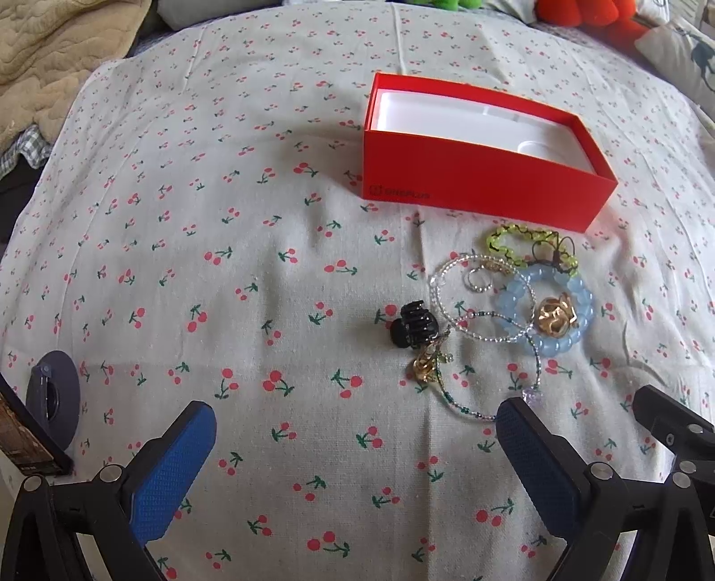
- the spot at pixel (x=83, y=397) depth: 159 mm
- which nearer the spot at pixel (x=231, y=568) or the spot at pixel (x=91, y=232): the spot at pixel (x=231, y=568)
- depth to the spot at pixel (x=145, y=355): 170 mm
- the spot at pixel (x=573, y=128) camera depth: 211 mm
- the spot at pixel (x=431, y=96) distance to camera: 223 mm
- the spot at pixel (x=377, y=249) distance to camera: 199 mm
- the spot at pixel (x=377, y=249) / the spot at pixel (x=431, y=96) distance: 143 mm
